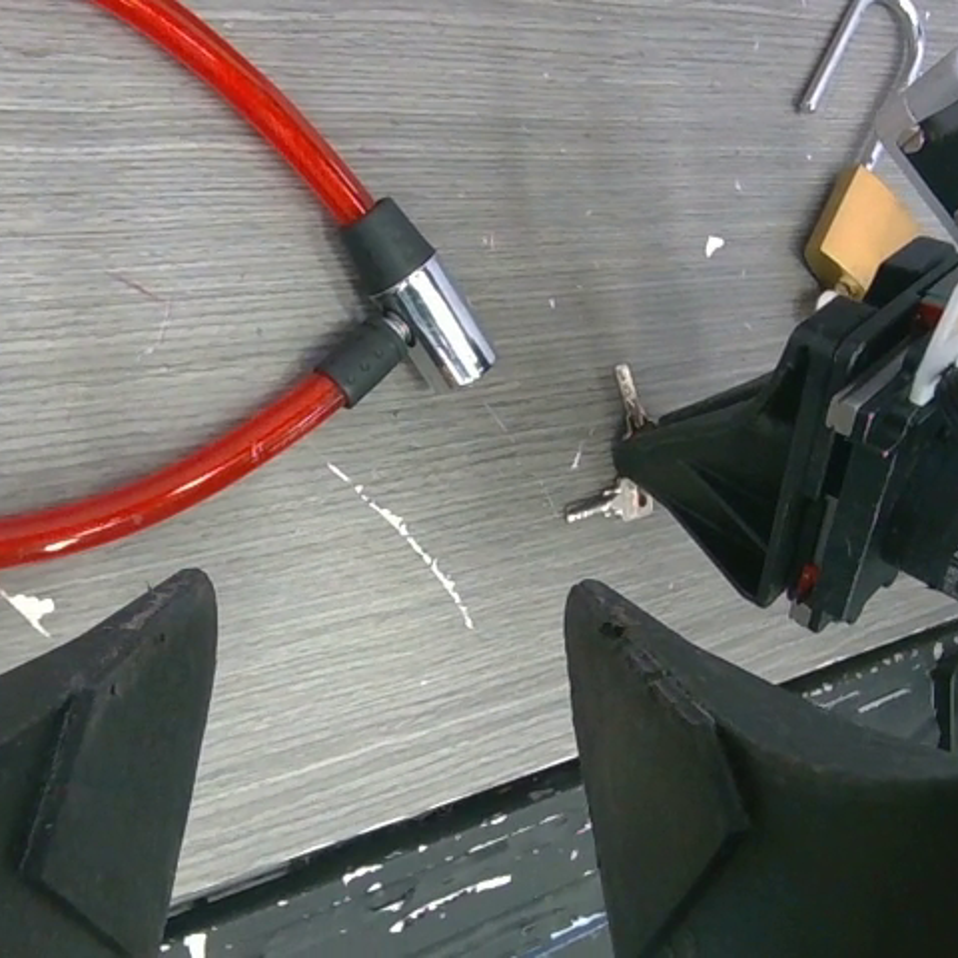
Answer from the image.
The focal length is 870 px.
Were this image turned on its side counterclockwise, would the small silver key located at <621, 503> be shown below or above the brass padlock located at <863, 230>? Format: JSON
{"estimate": "below"}

Suppose a detector swapped the horizontal pixel positions of the brass padlock located at <863, 230> and the small silver key located at <621, 503>, with x growing rightward. Would the x-value it gives the small silver key located at <621, 503> be too large or too small? Format: JSON
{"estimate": "too large"}

Sorting by position in the frame with the highest in the image listed first, which of the small silver key located at <621, 503> or the brass padlock located at <863, 230> comes first? Format: JSON
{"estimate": "the brass padlock"}

